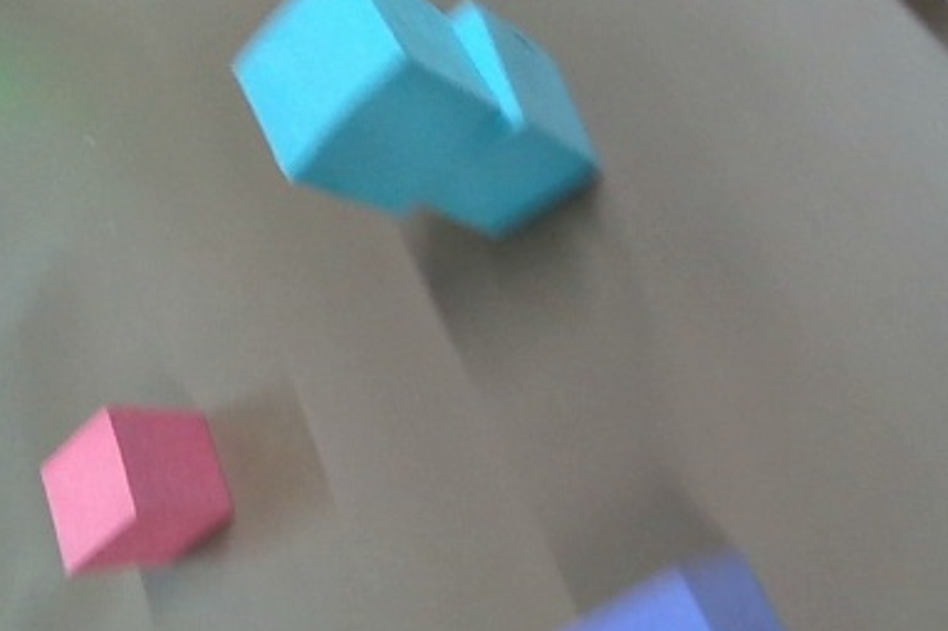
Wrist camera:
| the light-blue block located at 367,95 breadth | 84 millimeters |
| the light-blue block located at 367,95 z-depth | 320 millimeters |
